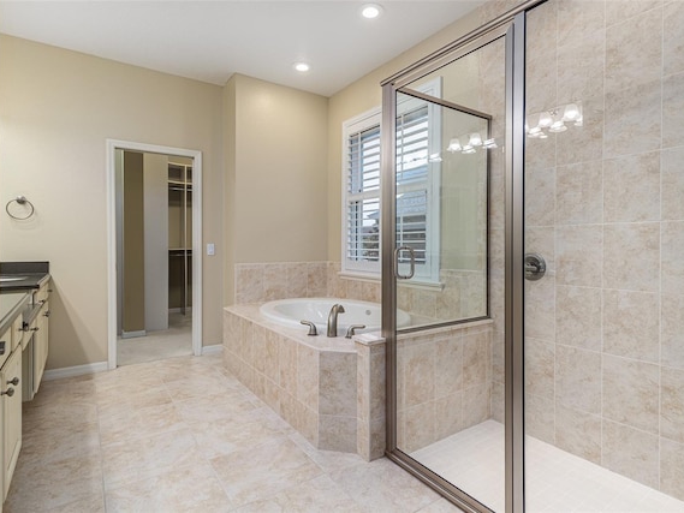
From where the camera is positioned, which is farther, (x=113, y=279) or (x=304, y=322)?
(x=113, y=279)

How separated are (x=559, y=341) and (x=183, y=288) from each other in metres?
5.74

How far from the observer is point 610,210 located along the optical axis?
1930 millimetres

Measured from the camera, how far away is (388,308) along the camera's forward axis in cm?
218

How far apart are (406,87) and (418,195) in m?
0.58

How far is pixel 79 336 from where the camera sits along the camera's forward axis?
343 cm

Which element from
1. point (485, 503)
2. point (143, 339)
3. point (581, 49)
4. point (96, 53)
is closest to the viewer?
point (485, 503)

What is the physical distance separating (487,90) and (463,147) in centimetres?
37

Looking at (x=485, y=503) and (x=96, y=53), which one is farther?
(x=96, y=53)

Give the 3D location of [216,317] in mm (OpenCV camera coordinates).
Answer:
(-1253, 618, 4047)

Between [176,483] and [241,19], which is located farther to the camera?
[241,19]

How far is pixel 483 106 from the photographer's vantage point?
6.78 ft

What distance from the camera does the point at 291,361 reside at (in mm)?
2464

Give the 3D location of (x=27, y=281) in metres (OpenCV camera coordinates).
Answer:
(-2.04, 0.16, 2.65)

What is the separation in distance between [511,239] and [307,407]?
1485 mm

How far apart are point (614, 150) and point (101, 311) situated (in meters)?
3.89

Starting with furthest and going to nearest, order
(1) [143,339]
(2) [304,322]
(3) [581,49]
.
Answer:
(1) [143,339], (2) [304,322], (3) [581,49]

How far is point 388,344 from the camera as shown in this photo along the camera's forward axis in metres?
2.12

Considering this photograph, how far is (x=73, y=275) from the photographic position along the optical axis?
3.39m

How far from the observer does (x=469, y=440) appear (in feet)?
6.75

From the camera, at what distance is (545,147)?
2.08 meters

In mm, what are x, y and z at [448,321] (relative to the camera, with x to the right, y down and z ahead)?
(598, 361, 2201)

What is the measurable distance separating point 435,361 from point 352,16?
7.82ft
